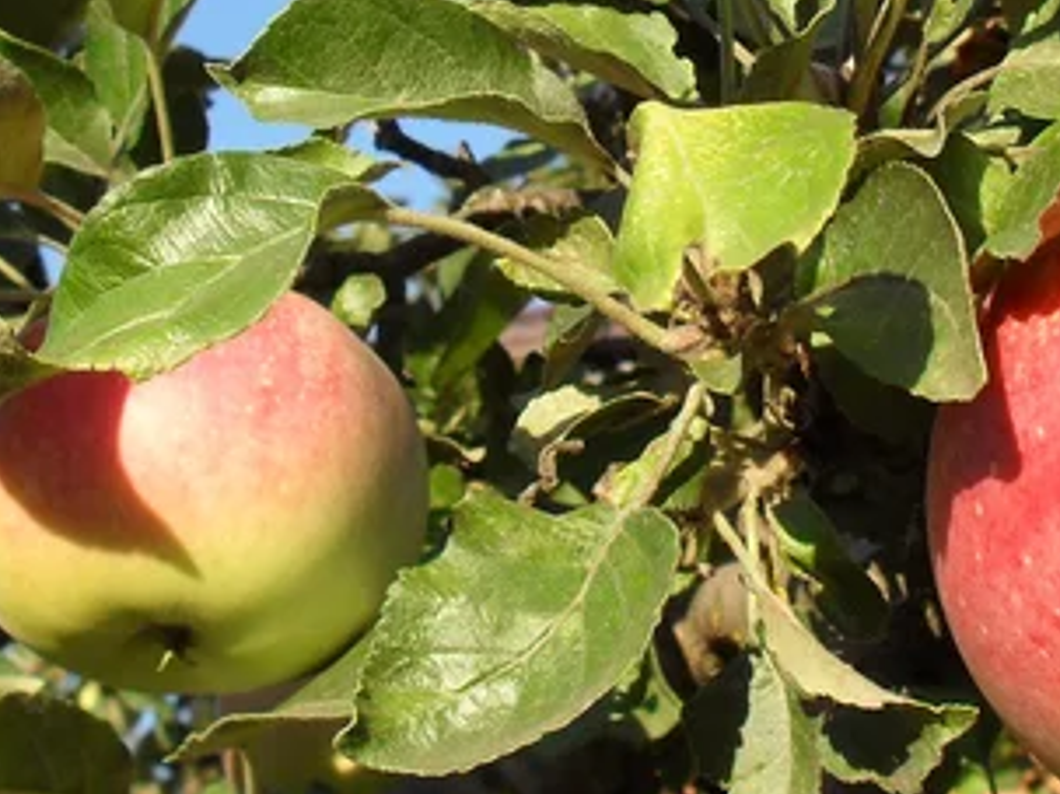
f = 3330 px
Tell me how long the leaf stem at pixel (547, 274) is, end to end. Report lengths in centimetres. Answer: 3.9 cm.
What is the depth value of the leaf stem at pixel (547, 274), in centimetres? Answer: 39.6 cm.
